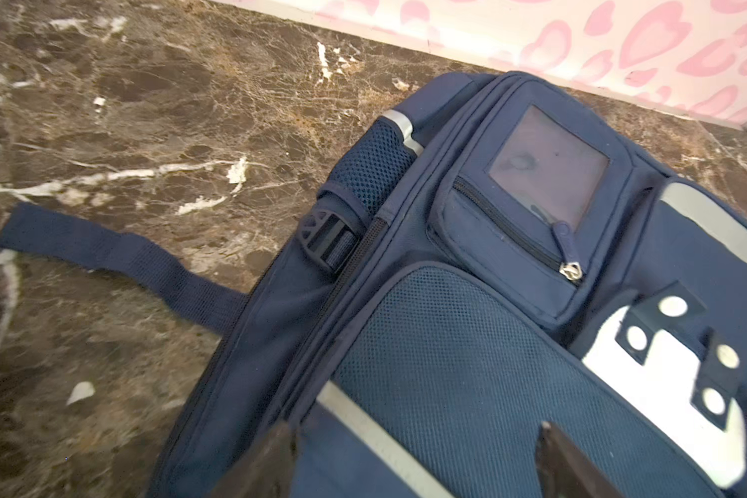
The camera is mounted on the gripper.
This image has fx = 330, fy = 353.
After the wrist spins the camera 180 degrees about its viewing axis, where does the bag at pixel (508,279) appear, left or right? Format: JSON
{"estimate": "left"}

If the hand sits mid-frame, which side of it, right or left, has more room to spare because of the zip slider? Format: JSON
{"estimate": "left"}

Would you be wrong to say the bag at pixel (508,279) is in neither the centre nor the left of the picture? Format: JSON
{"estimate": "no"}

